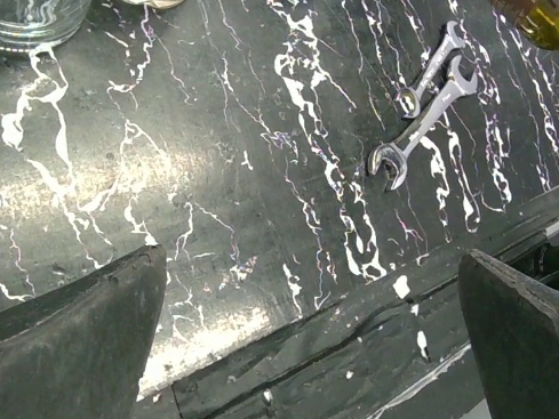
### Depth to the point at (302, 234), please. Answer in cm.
41.0 cm.

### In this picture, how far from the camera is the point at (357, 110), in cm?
46.7 cm.

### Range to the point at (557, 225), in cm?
61.8 cm.

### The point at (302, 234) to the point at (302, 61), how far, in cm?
15.9 cm.

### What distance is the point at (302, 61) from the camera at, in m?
0.443 m.

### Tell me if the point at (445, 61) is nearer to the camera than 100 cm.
Yes.

